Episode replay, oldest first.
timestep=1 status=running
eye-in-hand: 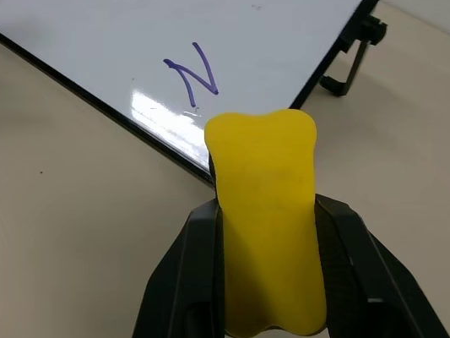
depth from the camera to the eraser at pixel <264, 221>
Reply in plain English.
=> I'd estimate 0.089 m.
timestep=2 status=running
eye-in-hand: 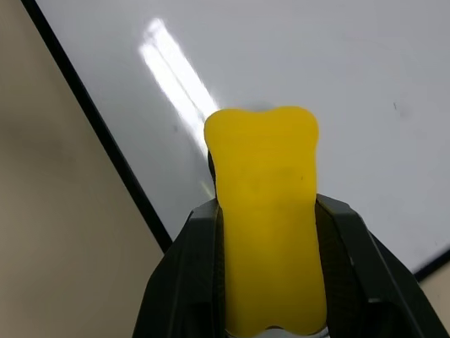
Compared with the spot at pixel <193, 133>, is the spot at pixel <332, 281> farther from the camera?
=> No.
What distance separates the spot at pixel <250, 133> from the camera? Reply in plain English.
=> 0.099 m from the camera.
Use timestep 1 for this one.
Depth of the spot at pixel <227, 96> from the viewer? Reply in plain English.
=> Roughly 0.190 m.
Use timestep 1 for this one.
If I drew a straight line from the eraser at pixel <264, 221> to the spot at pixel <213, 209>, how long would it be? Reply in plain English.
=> Close to 0.014 m.
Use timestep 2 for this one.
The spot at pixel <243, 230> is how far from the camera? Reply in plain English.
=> 0.090 m from the camera.
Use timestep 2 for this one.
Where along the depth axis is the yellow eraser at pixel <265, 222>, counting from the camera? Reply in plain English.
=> Looks like 0.090 m.
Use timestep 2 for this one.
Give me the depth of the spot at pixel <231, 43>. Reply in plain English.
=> Estimated at 0.132 m.
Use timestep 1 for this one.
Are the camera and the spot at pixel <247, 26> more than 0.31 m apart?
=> No.
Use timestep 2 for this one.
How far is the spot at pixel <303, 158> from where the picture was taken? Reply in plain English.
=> That's 0.097 m.
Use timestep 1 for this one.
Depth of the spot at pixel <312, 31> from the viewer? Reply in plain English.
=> Around 0.193 m.
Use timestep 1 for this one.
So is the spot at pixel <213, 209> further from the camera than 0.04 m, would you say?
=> Yes.
